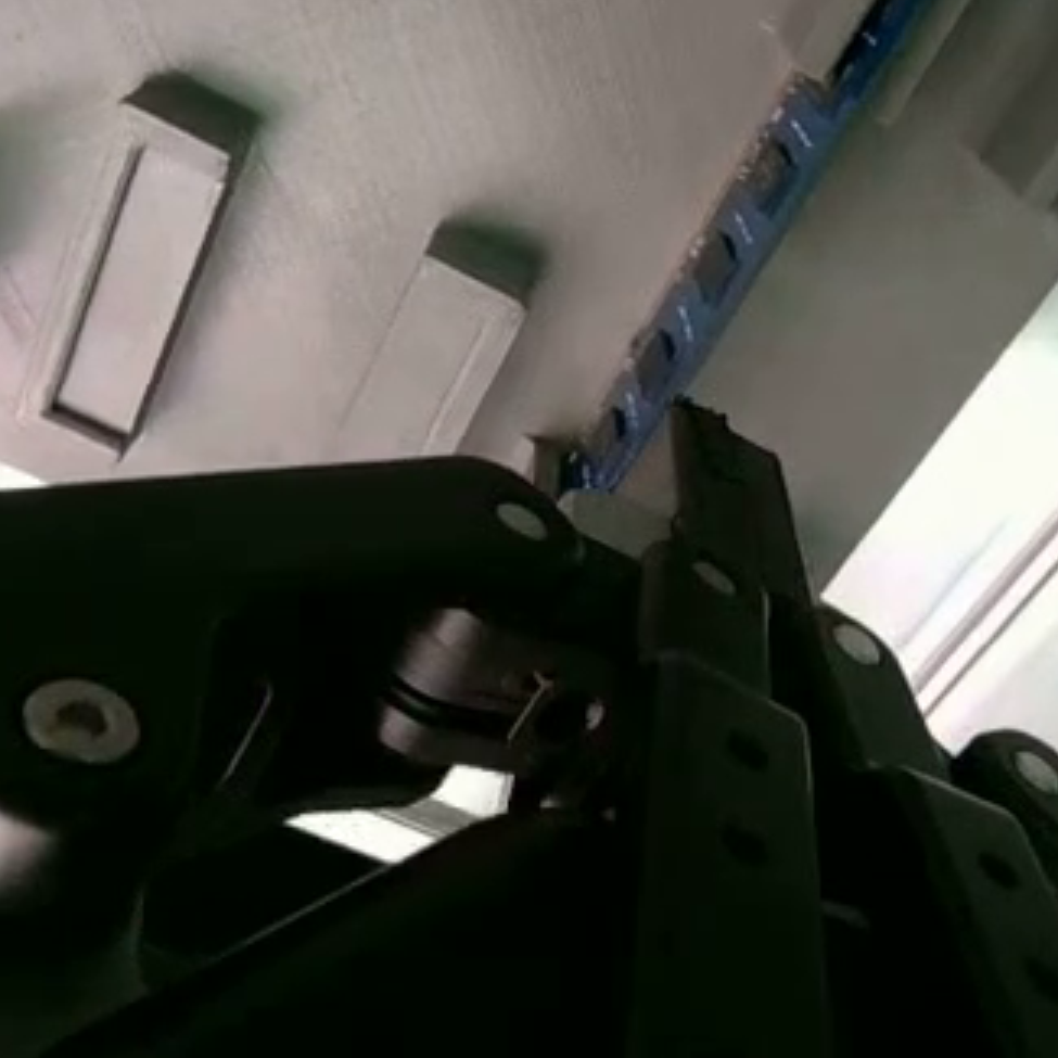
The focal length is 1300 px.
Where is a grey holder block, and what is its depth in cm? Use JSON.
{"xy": [167, 177], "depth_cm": 18.5}
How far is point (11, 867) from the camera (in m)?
0.071
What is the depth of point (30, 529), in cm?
8.8
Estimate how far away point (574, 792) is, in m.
0.105
